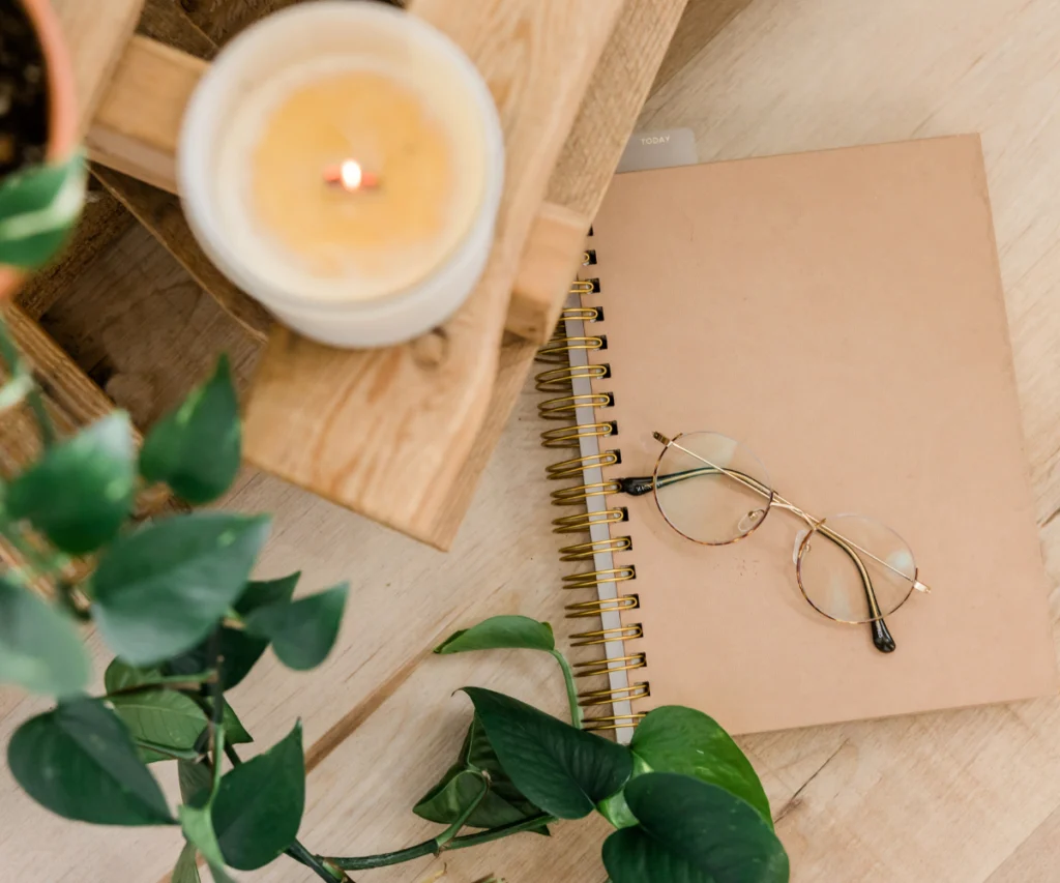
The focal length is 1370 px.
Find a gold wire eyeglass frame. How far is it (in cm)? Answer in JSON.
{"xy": [804, 542], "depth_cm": 63.7}
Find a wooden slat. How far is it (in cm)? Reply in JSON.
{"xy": [155, 148], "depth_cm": 43.1}
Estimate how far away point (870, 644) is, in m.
0.634
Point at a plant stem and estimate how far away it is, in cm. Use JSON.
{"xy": [435, 847], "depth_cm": 57.6}
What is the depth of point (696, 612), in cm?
63.2
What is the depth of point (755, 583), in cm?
63.4
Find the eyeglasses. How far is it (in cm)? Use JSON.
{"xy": [821, 551], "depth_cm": 64.0}
